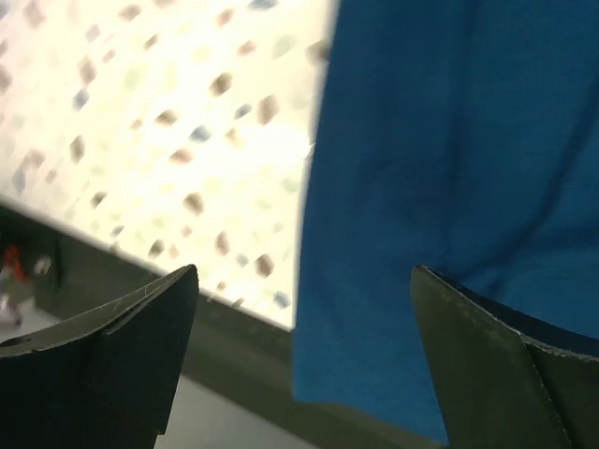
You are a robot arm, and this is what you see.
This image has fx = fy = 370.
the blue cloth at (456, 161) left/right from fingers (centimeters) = 9 right
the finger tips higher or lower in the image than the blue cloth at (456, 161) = lower
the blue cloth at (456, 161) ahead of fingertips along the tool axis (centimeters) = 9
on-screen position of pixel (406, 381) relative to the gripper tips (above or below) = below
